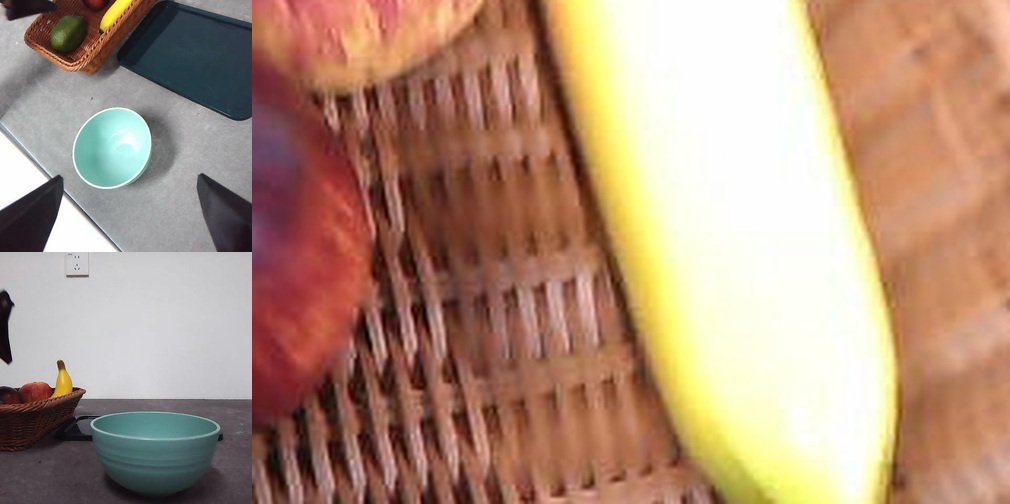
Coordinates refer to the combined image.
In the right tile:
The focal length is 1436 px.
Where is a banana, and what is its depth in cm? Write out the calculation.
Pixel: (713, 109)
Edges: (582, 161), (828, 98)
Span in the image = √((828 − 582)² + (161 − 98)²) = 254 px
Actual span ≈ 4.0 cm
Distance from the camera = focal length × actual span / span in the image = 1436 × 4.0 / 254 = 22.6 cm
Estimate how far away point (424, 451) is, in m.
0.25
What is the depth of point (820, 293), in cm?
21.6
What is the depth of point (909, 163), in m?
0.23
